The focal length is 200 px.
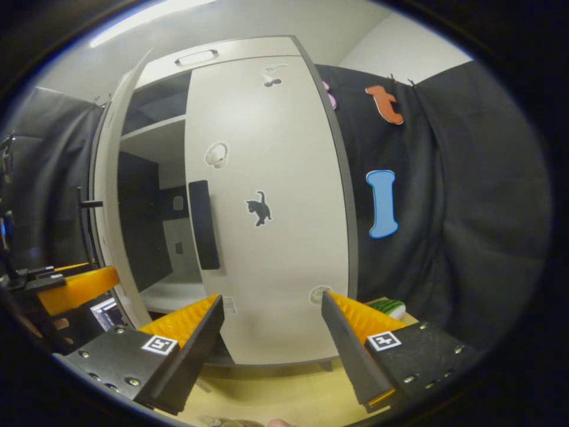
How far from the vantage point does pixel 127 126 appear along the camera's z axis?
0.318 meters

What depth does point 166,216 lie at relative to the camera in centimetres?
53.3

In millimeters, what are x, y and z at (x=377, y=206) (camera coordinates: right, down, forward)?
(362, -32, 672)

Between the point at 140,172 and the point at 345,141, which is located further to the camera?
the point at 345,141

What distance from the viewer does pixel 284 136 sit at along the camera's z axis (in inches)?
10.99

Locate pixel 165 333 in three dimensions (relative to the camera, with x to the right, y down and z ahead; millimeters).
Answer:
(-65, 77, 69)

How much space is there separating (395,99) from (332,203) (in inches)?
33.81

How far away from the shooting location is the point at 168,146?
42.4cm

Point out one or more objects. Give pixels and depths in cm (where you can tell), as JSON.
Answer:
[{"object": "shelf", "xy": [153, 133], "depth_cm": 32.1}, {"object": "yellow tabletop", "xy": [269, 397]}]

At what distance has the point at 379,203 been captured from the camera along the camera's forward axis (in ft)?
2.205

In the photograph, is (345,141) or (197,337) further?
(345,141)

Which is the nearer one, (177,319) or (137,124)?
(177,319)

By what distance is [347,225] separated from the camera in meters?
0.293

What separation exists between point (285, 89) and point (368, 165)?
504 mm

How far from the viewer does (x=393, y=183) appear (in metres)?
0.670

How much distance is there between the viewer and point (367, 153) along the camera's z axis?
0.657 m

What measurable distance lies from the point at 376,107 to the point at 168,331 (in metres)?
0.969

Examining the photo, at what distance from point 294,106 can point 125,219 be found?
475mm
